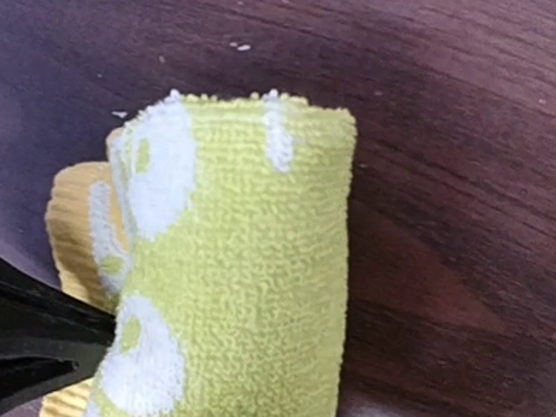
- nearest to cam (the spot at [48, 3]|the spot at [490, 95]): spot at [490, 95]
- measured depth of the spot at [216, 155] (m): 0.08
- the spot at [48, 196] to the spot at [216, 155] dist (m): 0.12
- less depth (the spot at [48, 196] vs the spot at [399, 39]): spot at [399, 39]
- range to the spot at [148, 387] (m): 0.08
